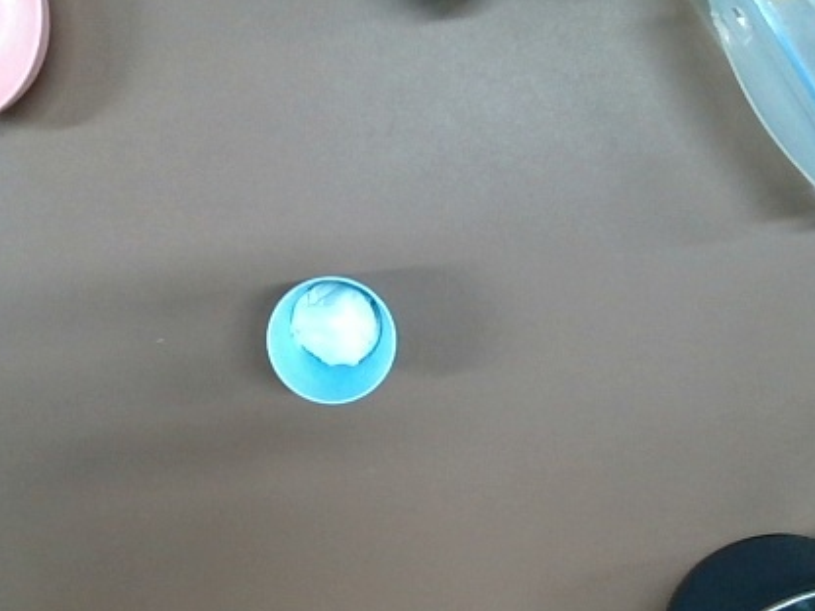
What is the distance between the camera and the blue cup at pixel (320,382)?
Roughly 20.0 in.

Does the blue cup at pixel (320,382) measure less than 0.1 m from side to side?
Yep.

